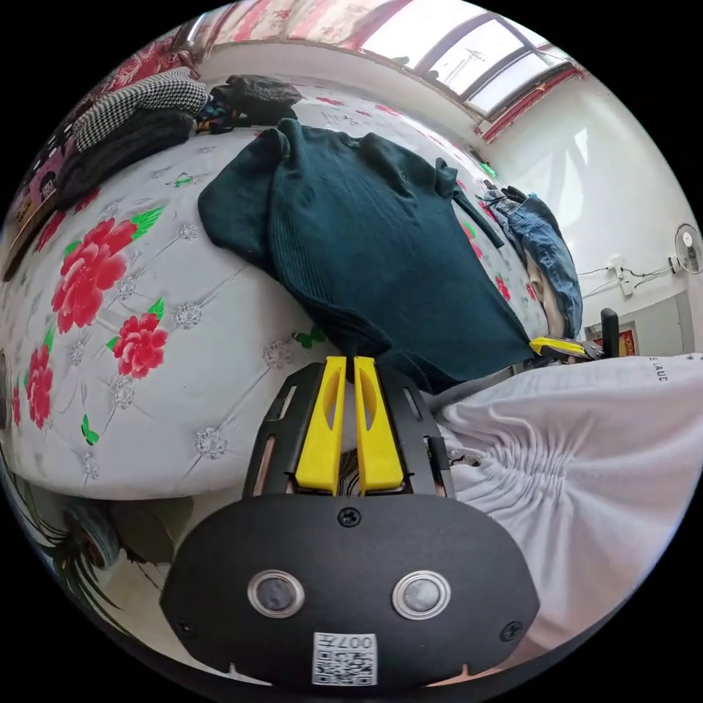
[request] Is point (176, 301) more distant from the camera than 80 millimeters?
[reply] Yes
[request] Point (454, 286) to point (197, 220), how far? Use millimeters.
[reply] 401 millimeters
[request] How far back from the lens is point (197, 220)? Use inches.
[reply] 7.4 inches
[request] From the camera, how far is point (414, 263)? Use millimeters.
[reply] 285 millimeters
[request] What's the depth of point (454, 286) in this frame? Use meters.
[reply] 0.311 meters
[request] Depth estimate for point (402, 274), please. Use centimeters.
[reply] 27.1 centimeters
